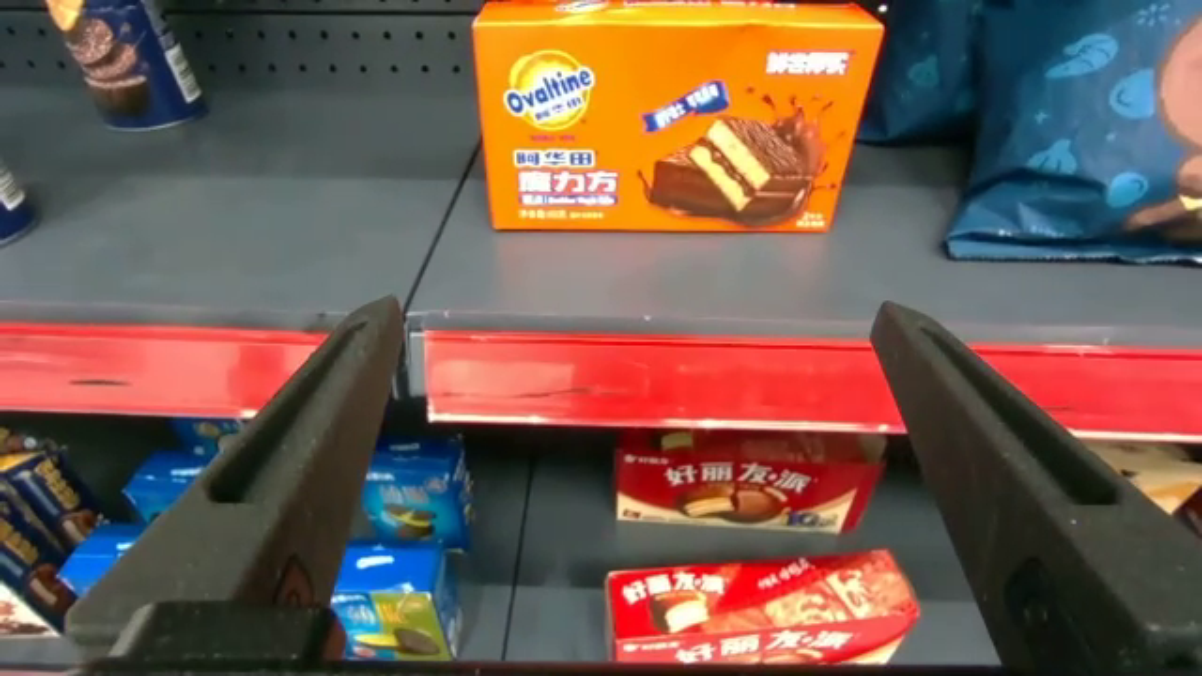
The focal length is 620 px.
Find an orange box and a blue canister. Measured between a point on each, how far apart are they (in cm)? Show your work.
Orange box: pixel (669, 109), depth ≈ 29.3 cm
Blue canister: pixel (123, 46), depth ≈ 39.2 cm
Difference across the image ≈ 34.8 cm
Depth difference = 39.2 - 29.3 = 9.9 cm
Total distance = √(difference across the image² + depth difference²) = √(34.8² + 9.9²) = 36.2 cm
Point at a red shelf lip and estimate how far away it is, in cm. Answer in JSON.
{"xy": [508, 376], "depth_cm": 27.3}
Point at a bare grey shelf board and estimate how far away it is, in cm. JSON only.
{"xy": [624, 282], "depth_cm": 29.4}
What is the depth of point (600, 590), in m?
0.63
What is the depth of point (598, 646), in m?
0.59
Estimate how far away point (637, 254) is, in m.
0.32
